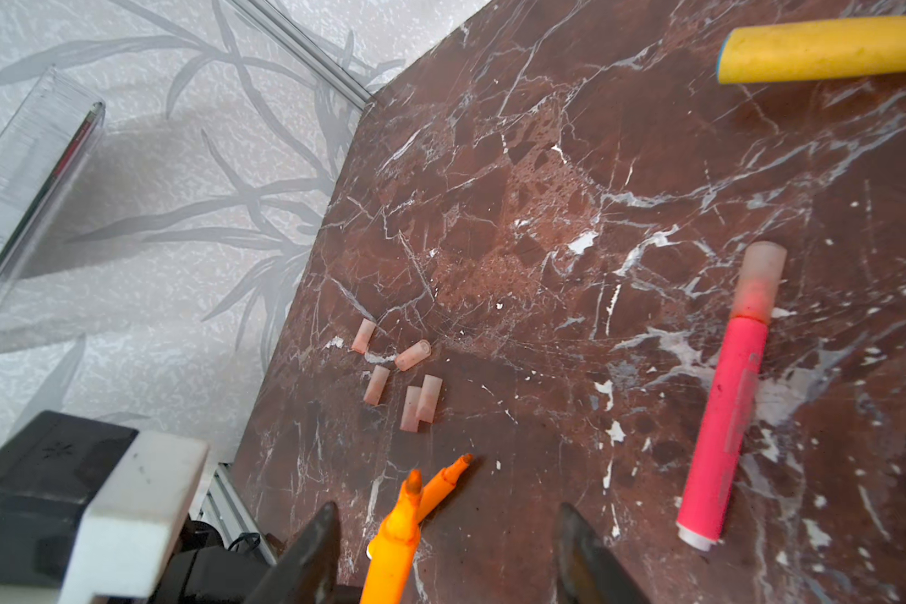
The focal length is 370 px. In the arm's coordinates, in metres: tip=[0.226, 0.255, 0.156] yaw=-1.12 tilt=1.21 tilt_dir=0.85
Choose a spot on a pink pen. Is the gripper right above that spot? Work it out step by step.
Pink pen: pixel (728, 420)
Spot straight below the gripper: (654, 537)
Gap right in the image ~ 0.049 m
Gap up in the image ~ 0.040 m
Image right, in the arm's axes = (cos(yaw), sin(yaw)) = (cos(-1.12), sin(-1.12)) = (0.436, -0.900)
Image up, in the arm's axes = (-sin(yaw), cos(yaw)) = (0.900, 0.436)
Move = gap right * image right + gap up * image up = 0.049 * (0.436, -0.900) + 0.040 * (0.900, 0.436) = (0.057, -0.027) m
Target = tip + move = (0.226, 0.255) + (0.057, -0.027) = (0.283, 0.228) m
Length of the move = sqrt(0.057**2 + (-0.027)**2) = 0.063 m
Lined up (within 0.02 m)? 0.063 >= 0.02, so no
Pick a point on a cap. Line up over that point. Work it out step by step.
Cap: pixel (761, 272)
Spot straight below the gripper: (654, 537)
Gap right in the image ~ 0.085 m
Gap up in the image ~ 0.099 m
Image right, in the arm's axes = (cos(yaw), sin(yaw)) = (cos(-1.12), sin(-1.12)) = (0.436, -0.900)
Image up, in the arm's axes = (-sin(yaw), cos(yaw)) = (0.900, 0.436)
Move = gap right * image right + gap up * image up = 0.085 * (0.436, -0.900) + 0.099 * (0.900, 0.436) = (0.126, -0.033) m
Target = tip + move = (0.226, 0.255) + (0.126, -0.033) = (0.352, 0.222) m
Length of the move = sqrt(0.126**2 + (-0.033)**2) = 0.130 m
Lined up to begin with (within 0.02 m)? 0.130 >= 0.02, so no
